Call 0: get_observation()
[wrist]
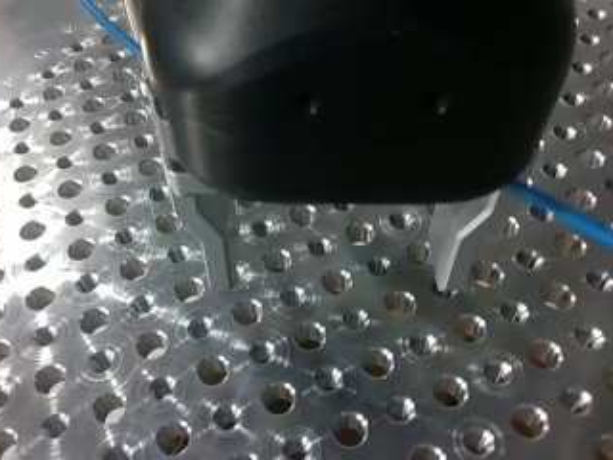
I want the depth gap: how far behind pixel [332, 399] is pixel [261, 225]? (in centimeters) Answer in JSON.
{"value_cm": 3.9}
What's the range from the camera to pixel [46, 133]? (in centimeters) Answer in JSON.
{"value_cm": 22.3}
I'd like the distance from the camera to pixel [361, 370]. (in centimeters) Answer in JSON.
{"value_cm": 15.7}
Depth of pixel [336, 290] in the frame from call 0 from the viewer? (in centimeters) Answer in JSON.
{"value_cm": 17.8}
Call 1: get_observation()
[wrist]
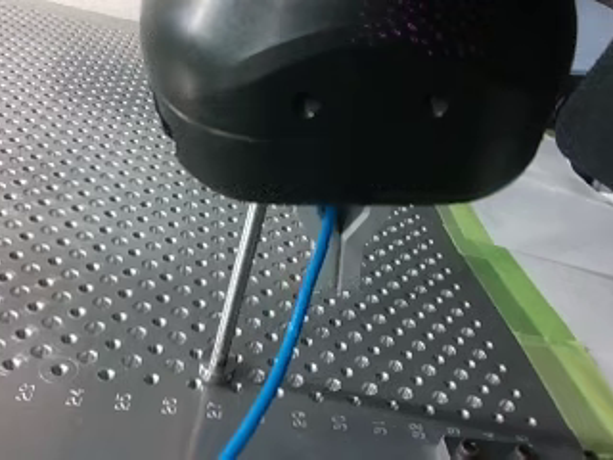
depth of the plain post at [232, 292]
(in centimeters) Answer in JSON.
{"value_cm": 25.4}
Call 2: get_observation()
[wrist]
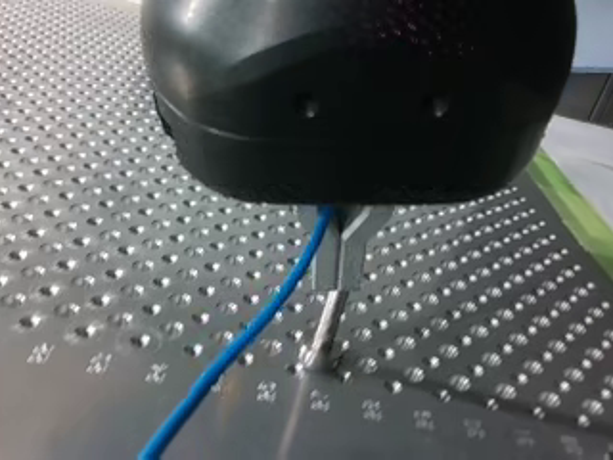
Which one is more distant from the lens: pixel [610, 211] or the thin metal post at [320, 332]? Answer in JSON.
{"value": "pixel [610, 211]"}
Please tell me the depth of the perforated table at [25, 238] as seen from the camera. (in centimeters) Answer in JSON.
{"value_cm": 25.7}
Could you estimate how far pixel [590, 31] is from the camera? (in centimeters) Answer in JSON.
{"value_cm": 84.2}
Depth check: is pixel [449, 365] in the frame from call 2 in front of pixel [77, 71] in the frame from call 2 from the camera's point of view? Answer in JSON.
{"value": true}
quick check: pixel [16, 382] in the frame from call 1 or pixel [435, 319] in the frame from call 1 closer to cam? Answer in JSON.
{"value": "pixel [16, 382] in the frame from call 1"}
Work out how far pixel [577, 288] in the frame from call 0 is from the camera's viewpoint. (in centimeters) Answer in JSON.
{"value_cm": 17.1}
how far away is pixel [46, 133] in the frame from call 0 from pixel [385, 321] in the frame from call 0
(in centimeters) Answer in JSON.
{"value_cm": 14.8}
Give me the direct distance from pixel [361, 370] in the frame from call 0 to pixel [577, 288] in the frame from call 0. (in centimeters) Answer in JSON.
{"value_cm": 6.9}
